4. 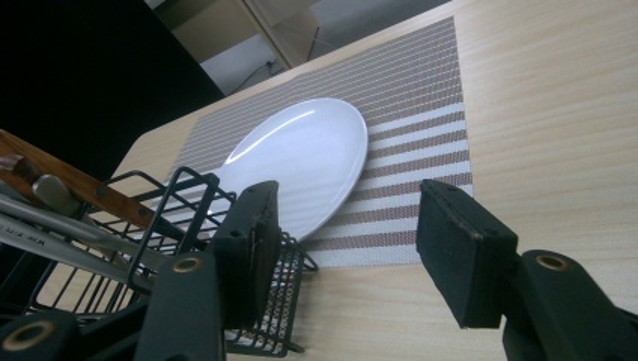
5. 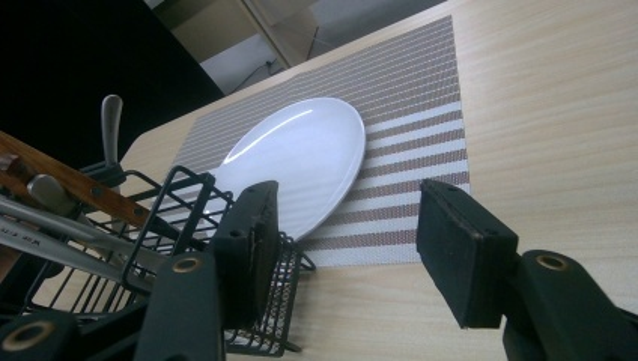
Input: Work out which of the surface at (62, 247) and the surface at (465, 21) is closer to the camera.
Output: surface at (62, 247)
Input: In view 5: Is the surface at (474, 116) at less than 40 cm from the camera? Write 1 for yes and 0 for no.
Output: 1
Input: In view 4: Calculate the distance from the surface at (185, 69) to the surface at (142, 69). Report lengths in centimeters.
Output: 18
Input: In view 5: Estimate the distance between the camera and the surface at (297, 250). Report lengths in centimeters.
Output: 25
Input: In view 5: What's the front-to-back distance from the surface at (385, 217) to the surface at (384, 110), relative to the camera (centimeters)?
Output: 8
